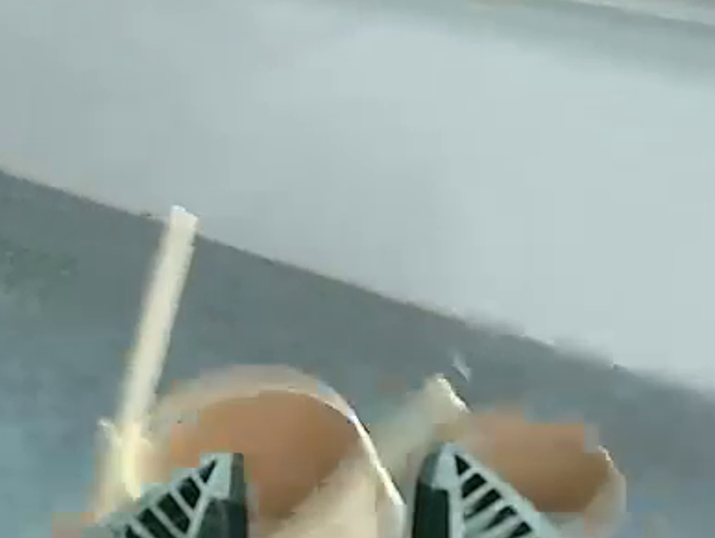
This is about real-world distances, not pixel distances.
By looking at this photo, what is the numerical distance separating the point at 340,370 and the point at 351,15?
233 millimetres

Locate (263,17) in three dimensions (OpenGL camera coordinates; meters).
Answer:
(-0.064, 0.169, -0.567)

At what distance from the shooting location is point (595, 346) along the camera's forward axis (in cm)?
61.0

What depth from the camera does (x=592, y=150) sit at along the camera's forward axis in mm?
527

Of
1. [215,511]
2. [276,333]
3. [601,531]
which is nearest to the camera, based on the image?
[215,511]

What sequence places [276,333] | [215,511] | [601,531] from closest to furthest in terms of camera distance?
[215,511]
[601,531]
[276,333]

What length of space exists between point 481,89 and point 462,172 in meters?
0.062

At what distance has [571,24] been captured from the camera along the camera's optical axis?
1.604ft

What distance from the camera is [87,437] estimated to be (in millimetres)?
509

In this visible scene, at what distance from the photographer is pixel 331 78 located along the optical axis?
1.878 ft

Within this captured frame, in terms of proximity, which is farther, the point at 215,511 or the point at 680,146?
the point at 680,146

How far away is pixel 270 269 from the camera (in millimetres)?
651

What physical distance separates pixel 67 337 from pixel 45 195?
18.2cm

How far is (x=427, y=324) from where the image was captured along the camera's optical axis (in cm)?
60.8

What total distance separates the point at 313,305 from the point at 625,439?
0.233 m

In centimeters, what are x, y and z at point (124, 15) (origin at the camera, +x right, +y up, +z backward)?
(-17.1, 18.6, -61.4)

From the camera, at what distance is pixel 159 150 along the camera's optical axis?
0.674 meters

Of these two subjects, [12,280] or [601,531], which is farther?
[12,280]

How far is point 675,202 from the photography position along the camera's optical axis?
0.525 meters

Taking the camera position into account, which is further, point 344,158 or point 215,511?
point 344,158

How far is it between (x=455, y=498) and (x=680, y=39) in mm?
426

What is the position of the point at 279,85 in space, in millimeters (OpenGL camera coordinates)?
(-55, 129, -594)

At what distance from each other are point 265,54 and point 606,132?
0.234 m
